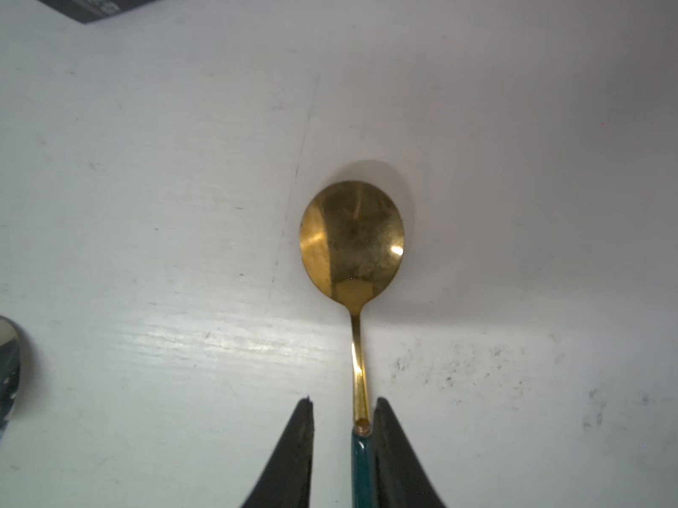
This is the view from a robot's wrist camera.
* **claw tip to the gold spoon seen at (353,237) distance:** 2 in
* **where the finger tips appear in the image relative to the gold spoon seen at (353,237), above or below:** below
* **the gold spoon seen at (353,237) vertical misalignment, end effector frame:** 2 in up
